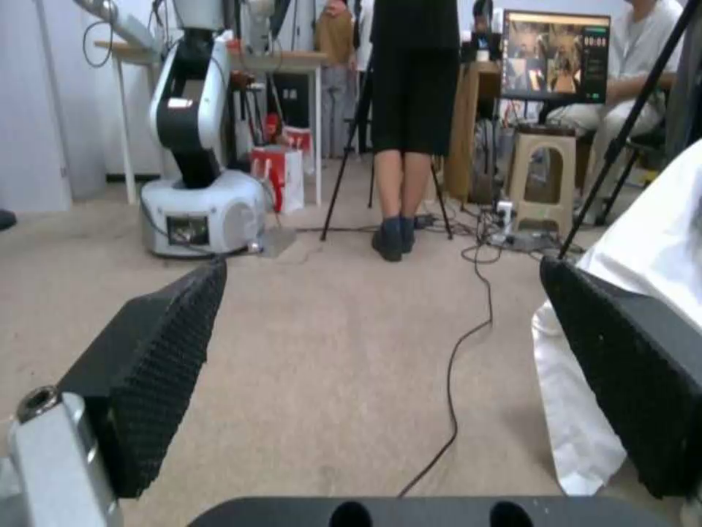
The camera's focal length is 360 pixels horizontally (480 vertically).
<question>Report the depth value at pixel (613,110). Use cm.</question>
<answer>approximately 203.2 cm</answer>
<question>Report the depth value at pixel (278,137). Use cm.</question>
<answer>approximately 236.1 cm</answer>
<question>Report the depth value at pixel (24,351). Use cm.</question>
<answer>approximately 101.4 cm</answer>
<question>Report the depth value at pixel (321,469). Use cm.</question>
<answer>approximately 74.9 cm</answer>
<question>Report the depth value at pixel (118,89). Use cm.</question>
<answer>approximately 213.1 cm</answer>
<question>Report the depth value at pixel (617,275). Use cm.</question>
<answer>approximately 64.7 cm</answer>
